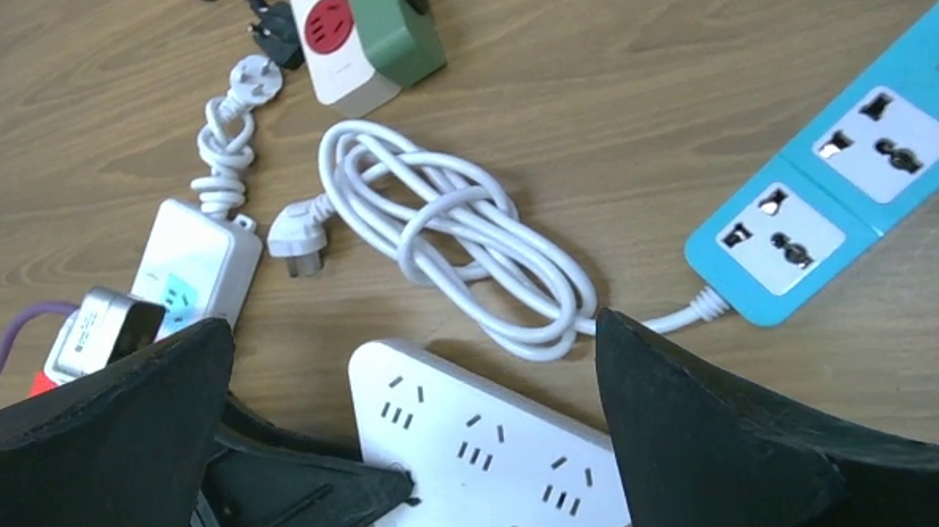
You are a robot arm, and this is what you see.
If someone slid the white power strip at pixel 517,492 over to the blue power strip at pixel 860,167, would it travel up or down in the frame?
Up
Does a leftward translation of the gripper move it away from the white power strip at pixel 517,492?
Yes
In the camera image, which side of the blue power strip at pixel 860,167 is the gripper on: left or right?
Left
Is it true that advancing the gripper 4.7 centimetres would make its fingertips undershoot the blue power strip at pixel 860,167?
Yes
